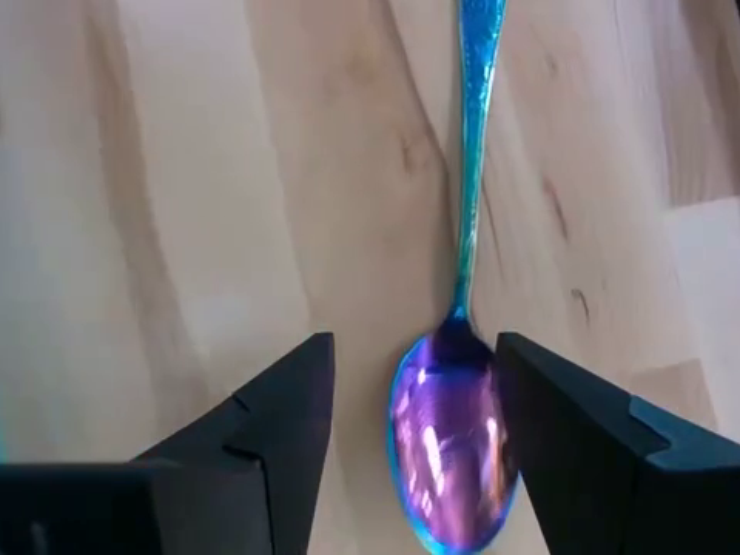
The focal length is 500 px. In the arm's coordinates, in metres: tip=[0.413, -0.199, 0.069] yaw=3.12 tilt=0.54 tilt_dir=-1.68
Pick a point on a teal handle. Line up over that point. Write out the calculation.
Teal handle: pixel (469, 185)
Where the gripper would land: (404, 364)
Gap right in the image ≈ 0.024 m
Gap up in the image ≈ 0.063 m
Image right, in the arm's axes = (cos(yaw), sin(yaw)) = (cos(3.12), sin(3.12)) = (-1.000, 0.022)
Image up, in the arm's axes = (-sin(yaw), cos(yaw)) = (-0.022, -1.000)
Move = gap right * image right + gap up * image up = 0.024 * (-1.000, 0.022) + 0.063 * (-0.022, -1.000) = (-0.025, -0.062) m
Target = tip + move = (0.413, -0.199) + (-0.025, -0.062) = (0.388, -0.261) m
Length of the move = sqrt((-0.025)^2 + (-0.062)^2) = 0.067 m
Lined up before moving (within 0.02 m)? 0.067 >= 0.02, so no
